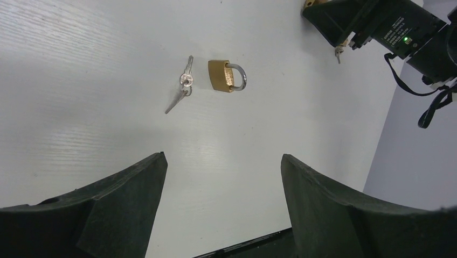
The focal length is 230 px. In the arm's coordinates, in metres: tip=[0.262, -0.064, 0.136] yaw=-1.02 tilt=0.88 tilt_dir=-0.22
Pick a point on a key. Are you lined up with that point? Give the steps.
Key: pixel (183, 94)
Where the gripper would land if it went straight down: (148, 118)
Error right in the picture ≈ 0.043 m
Error up in the picture ≈ 0.022 m
Picture right, in the arm's axes = (cos(yaw), sin(yaw)) = (cos(-1.02), sin(-1.02)) = (0.523, -0.852)
Picture up, in the arm's axes = (-sin(yaw), cos(yaw)) = (0.852, 0.523)
Move = error right × picture right + error up × picture up = 0.043 × (0.523, -0.852) + 0.022 × (0.852, 0.523) = (0.041, -0.025) m
New position = tip + move = (0.262, -0.064) + (0.041, -0.025) = (0.303, -0.089) m
Length of the move = √(0.041² + (-0.025)²) = 0.048 m
Lined up (within 0.02 m)? 0.048 ≥ 0.02, so no
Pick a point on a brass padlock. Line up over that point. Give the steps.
Brass padlock: pixel (219, 66)
Where the gripper would land if it went straight down: (148, 118)
Error right in the picture ≈ 0.080 m
Error up in the picture ≈ 0.052 m
Picture right, in the arm's axes = (cos(yaw), sin(yaw)) = (cos(-1.02), sin(-1.02)) = (0.523, -0.852)
Picture up, in the arm's axes = (-sin(yaw), cos(yaw)) = (0.852, 0.523)
Move = error right × picture right + error up × picture up = 0.080 × (0.523, -0.852) + 0.052 × (0.852, 0.523) = (0.086, -0.041) m
New position = tip + move = (0.262, -0.064) + (0.086, -0.041) = (0.348, -0.105) m
Length of the move = √(0.086² + (-0.041)²) = 0.095 m
Lined up before moving (within 0.02 m)? 0.095 ≥ 0.02, so no
